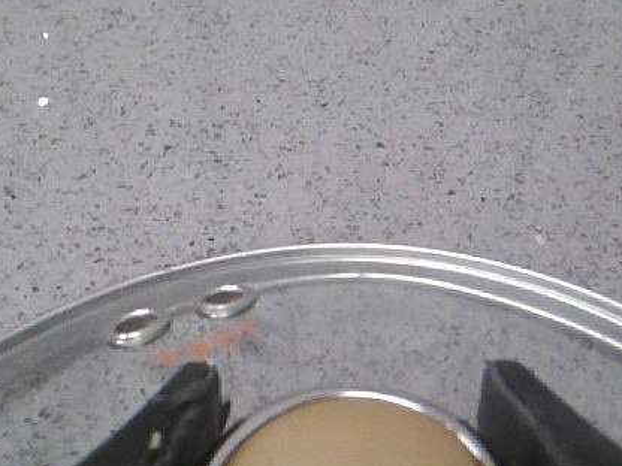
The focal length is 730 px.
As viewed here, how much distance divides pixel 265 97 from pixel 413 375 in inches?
5.16

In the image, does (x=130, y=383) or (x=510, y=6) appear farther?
(x=510, y=6)

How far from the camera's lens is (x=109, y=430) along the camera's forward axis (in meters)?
0.193

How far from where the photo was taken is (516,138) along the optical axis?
0.270m

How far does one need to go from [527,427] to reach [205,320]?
0.138m

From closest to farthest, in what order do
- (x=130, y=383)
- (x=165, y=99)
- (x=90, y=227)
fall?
1. (x=130, y=383)
2. (x=90, y=227)
3. (x=165, y=99)

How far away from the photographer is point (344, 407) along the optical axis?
94 millimetres

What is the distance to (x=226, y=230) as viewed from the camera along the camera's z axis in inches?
9.60

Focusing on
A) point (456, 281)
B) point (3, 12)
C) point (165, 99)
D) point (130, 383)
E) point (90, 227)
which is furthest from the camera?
point (3, 12)

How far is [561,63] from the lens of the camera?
297 millimetres

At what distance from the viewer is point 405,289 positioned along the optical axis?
8.81 inches

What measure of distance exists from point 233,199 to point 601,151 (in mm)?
134

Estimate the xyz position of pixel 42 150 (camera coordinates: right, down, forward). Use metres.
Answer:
(-0.094, -0.029, 0.268)

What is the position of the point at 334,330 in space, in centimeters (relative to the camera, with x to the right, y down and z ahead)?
(0.7, 2.9, 21.5)

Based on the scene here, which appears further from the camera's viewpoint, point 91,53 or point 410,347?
point 91,53

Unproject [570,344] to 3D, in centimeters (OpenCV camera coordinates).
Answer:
(7.7, 3.3, 21.4)

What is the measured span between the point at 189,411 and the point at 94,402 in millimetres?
113

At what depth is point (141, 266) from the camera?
23.5cm

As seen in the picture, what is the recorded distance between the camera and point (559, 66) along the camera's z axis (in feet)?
0.970

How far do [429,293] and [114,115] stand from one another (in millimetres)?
138

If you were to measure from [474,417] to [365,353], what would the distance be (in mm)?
35

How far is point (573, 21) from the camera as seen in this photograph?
0.314 m

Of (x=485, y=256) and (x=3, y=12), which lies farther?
(x=3, y=12)
